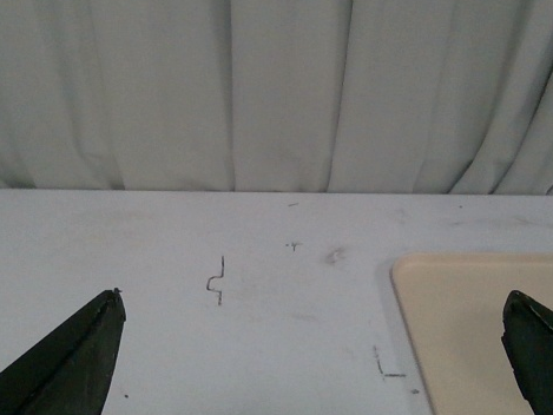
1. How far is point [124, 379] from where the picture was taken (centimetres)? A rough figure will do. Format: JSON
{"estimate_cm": 38}
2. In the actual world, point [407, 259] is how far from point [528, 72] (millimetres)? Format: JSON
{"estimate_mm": 233}
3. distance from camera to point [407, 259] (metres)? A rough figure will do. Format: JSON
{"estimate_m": 0.50}
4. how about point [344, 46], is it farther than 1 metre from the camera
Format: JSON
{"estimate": false}
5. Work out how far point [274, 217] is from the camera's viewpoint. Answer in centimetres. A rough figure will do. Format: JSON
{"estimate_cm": 56}
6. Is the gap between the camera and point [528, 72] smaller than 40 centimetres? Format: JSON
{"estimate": false}
